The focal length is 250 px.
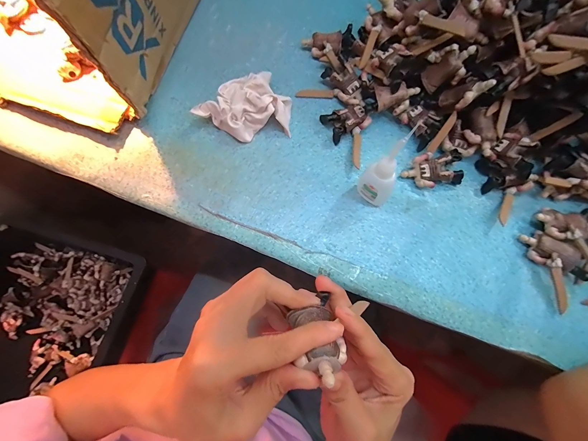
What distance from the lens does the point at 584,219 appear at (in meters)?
0.260

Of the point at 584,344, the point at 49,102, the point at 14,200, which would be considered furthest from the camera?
the point at 14,200

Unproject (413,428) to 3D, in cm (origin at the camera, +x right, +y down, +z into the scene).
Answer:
(41.3, 71.7, 87.3)

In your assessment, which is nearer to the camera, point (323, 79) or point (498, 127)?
point (498, 127)

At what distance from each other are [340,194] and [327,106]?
111 millimetres

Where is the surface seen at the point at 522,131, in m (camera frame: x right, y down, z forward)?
(0.244, -0.095, 0.270)

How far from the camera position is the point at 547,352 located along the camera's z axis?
0.796ft

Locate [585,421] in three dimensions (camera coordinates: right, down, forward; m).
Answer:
(0.237, 0.163, 0.206)

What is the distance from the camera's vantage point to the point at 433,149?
275 mm

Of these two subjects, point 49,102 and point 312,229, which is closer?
point 312,229

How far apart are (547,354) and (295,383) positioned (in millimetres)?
264

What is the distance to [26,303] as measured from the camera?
50.3 centimetres

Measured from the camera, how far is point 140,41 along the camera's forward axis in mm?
254

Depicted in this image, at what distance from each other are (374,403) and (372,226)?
0.155 m

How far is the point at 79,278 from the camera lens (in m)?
0.502

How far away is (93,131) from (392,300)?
0.372 meters

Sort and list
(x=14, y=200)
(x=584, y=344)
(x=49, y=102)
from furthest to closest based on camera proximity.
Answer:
1. (x=14, y=200)
2. (x=49, y=102)
3. (x=584, y=344)

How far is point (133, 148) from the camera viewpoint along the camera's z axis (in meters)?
0.283

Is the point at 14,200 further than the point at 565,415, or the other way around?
the point at 14,200

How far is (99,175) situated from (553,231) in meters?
0.476

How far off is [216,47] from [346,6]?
182 mm

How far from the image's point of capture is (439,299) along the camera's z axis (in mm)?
253

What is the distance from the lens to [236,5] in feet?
1.099
